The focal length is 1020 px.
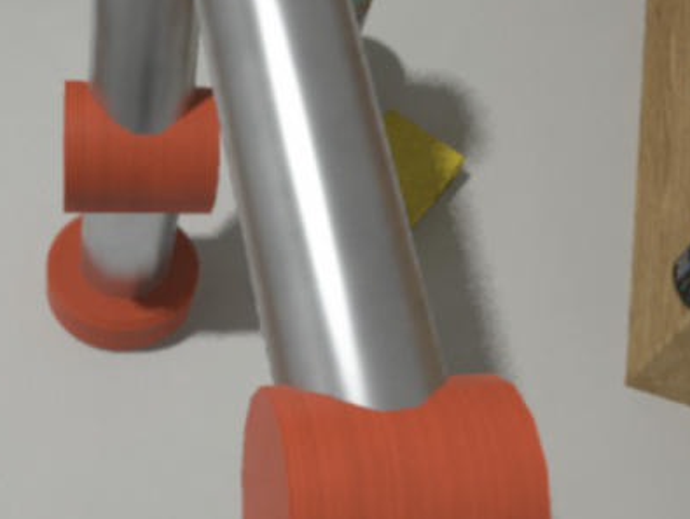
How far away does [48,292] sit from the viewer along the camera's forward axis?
662 millimetres

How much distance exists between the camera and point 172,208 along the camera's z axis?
56.1 centimetres

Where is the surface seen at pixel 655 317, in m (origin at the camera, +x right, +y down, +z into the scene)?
(0.240, 0.045, 0.772)

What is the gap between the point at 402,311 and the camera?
1.030ft

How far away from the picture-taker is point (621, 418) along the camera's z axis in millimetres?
727

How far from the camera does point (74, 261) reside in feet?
2.149

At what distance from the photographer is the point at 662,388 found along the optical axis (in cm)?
73.5

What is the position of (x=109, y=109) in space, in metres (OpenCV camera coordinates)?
(-0.120, -0.077, 0.528)

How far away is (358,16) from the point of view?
28.99 inches

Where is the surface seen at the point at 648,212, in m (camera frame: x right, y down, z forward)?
(0.253, -0.039, 0.829)

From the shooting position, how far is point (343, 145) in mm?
325

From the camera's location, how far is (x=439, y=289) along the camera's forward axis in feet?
2.463
